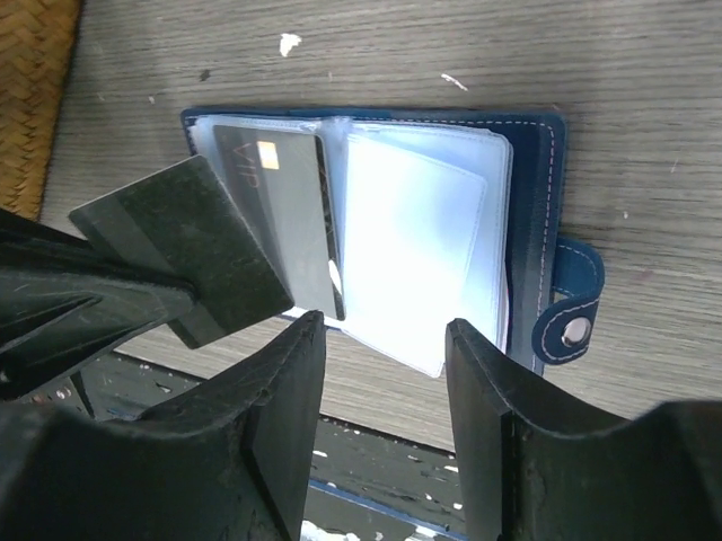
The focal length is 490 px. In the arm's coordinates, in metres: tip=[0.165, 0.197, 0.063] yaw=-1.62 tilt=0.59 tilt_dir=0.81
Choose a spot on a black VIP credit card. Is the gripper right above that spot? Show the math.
Black VIP credit card: pixel (273, 160)
Going straight down, the gripper lands at: (431, 275)
Error right in the image ≈ -0.070 m
Error up in the image ≈ 0.034 m
Image right, in the arm's axes = (cos(yaw), sin(yaw)) = (cos(-1.62), sin(-1.62)) = (-0.049, -0.999)
Image up, in the arm's axes = (-sin(yaw), cos(yaw)) = (0.999, -0.049)
Move = error right × image right + error up × image up = -0.070 × (-0.049, -0.999) + 0.034 × (0.999, -0.049) = (0.037, 0.068) m
New position = tip + move = (0.165, 0.197) + (0.037, 0.068) = (0.202, 0.265) m
Distance to move = √(0.037² + 0.068²) = 0.077 m
Lined up (within 0.02 m)? 0.077 ≥ 0.02, so no
